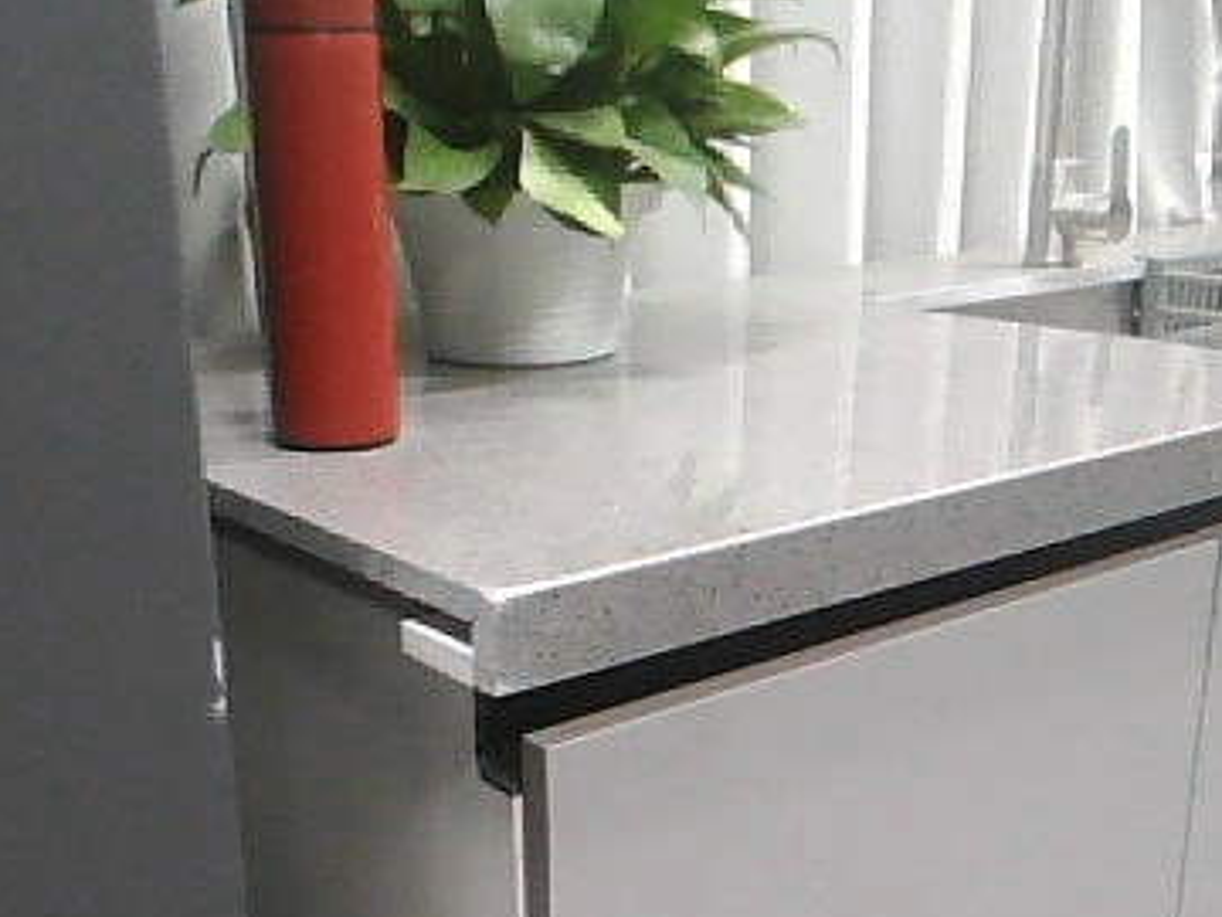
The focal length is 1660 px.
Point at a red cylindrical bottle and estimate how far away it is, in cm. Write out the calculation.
Position in the image: (310, 15)
Endpoints: (256, 209), (388, 200)
Apparent size = sqrt((388 - 256)**2 + (209 - 200)**2) = 132 px
Physical size ~ 6.5 cm
Depth = focal length * physical size / apparent size = 1660 * 6.5 / 132 = 81.7 cm
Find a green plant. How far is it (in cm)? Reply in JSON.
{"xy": [568, 25], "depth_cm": 93.8}
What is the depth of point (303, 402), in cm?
86.2
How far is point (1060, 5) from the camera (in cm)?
162.9
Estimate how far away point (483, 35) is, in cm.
96.7
